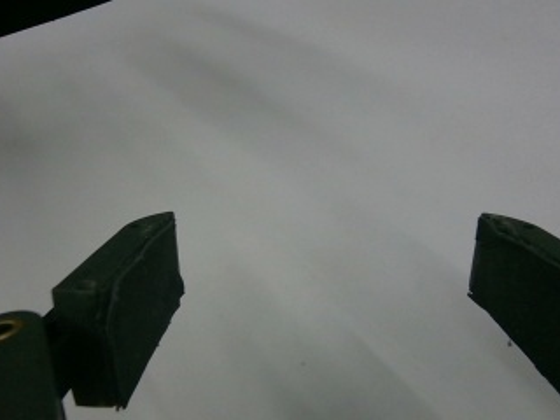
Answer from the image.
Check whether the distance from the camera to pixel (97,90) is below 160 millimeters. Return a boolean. False
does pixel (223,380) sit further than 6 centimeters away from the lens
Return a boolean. True
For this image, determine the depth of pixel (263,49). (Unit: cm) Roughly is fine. Somewhere near 30 centimeters.
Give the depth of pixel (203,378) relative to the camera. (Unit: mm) I'd say 135 millimeters.
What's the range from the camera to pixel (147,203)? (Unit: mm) It's 200 millimeters away.
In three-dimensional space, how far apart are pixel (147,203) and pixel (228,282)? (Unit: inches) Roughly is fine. I'd say 3 inches.
